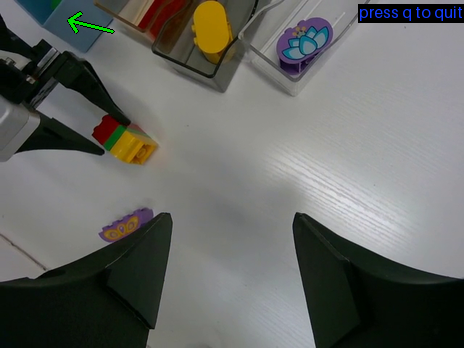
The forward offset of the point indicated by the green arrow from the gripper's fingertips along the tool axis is 11.3 inches.
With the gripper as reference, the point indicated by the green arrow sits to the left.
